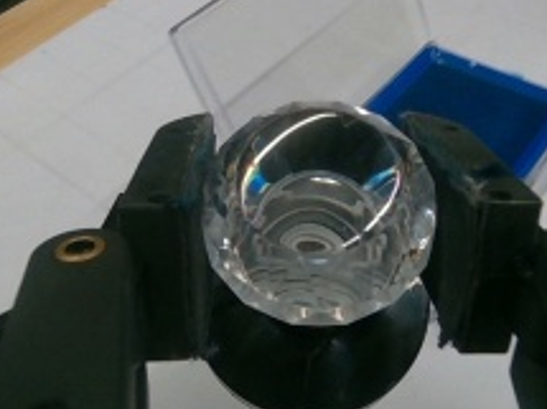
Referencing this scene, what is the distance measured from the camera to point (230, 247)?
0.090m

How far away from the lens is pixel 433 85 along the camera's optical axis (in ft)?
0.922

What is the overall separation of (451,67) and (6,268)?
0.795ft

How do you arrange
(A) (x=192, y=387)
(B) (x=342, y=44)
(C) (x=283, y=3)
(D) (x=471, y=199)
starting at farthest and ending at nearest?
(B) (x=342, y=44)
(C) (x=283, y=3)
(A) (x=192, y=387)
(D) (x=471, y=199)

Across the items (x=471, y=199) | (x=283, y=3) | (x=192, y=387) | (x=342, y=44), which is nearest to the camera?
(x=471, y=199)

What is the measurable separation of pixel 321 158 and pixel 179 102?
9.26 inches

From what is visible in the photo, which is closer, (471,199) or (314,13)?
(471,199)

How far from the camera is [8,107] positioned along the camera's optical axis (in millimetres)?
331

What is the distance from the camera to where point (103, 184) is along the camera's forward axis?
28.4cm

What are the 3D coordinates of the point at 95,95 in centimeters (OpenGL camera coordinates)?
(-10.6, 6.6, -33.0)

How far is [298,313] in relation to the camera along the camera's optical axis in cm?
8.8

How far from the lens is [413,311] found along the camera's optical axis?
0.351 feet

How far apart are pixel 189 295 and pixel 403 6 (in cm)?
25.3

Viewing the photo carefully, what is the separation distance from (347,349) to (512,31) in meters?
0.287

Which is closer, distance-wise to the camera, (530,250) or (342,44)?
(530,250)

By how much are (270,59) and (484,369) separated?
0.151 meters

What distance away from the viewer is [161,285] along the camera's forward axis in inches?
3.27

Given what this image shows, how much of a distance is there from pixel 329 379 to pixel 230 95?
0.146 meters

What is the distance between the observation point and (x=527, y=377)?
0.258 feet

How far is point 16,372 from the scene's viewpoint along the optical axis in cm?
5.7

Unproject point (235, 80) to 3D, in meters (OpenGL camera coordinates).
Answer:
(-0.015, 0.051, -0.226)

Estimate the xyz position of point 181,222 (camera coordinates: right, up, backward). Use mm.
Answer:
(-13, -3, -80)

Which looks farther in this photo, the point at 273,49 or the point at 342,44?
the point at 342,44
